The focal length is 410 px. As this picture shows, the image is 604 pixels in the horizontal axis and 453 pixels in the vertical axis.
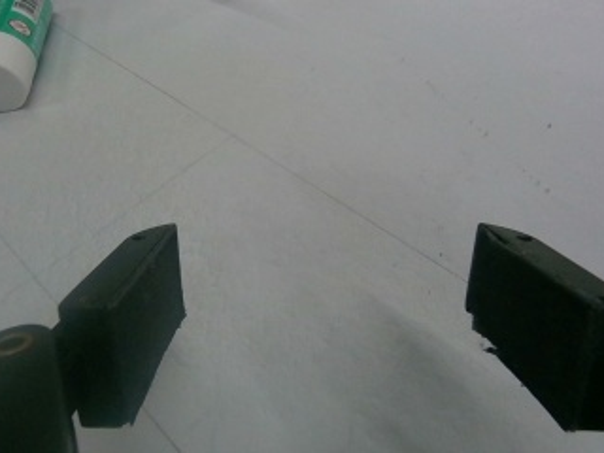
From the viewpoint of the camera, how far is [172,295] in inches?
3.52

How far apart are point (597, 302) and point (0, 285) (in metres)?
0.162

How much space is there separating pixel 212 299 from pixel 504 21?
8.83 inches

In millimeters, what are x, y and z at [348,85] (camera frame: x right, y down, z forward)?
(22, -68, 198)

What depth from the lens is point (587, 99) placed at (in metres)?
0.194

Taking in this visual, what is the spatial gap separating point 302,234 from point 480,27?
6.77 inches

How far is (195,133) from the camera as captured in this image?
177 mm

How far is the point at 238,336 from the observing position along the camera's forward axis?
125 mm

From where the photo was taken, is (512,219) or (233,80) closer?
(512,219)

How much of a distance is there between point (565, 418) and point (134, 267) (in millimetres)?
81

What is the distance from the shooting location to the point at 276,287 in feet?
0.443

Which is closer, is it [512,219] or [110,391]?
[110,391]

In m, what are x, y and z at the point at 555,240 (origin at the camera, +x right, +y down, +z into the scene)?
(0.090, 0.005, 0.148)

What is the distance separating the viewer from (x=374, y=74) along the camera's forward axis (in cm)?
20.3

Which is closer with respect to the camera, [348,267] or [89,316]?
[89,316]

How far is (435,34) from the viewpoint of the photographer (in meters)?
0.225

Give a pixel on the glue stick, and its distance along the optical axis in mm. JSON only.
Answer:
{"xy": [6, 50], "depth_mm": 176}

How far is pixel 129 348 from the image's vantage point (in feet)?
0.225
